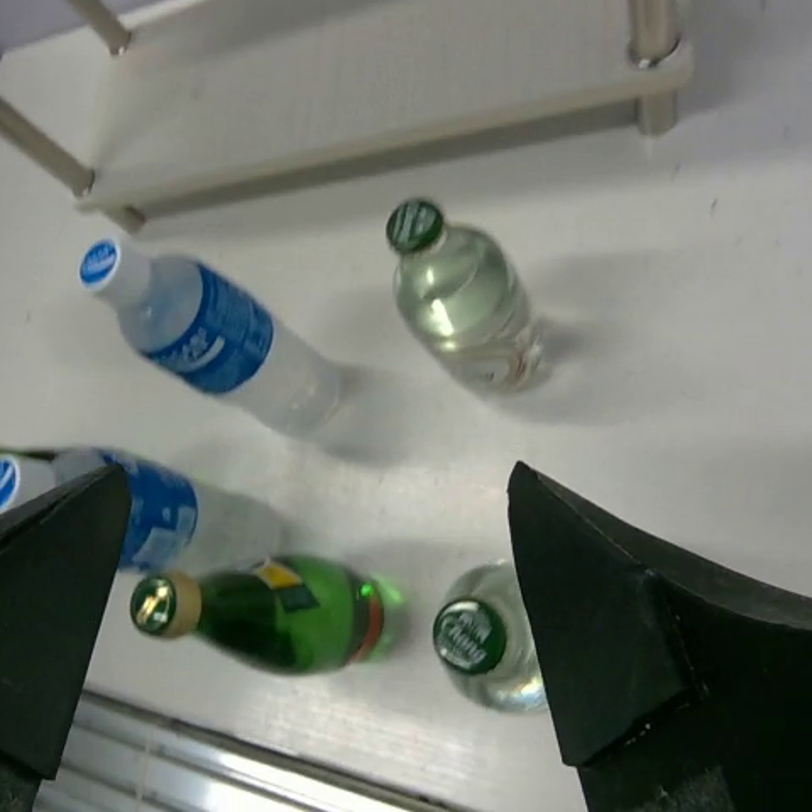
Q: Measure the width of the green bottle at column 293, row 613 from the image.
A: 5.1 centimetres
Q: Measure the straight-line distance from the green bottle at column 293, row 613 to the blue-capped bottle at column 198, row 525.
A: 9.2 centimetres
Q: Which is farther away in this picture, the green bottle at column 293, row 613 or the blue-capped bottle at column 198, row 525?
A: the blue-capped bottle
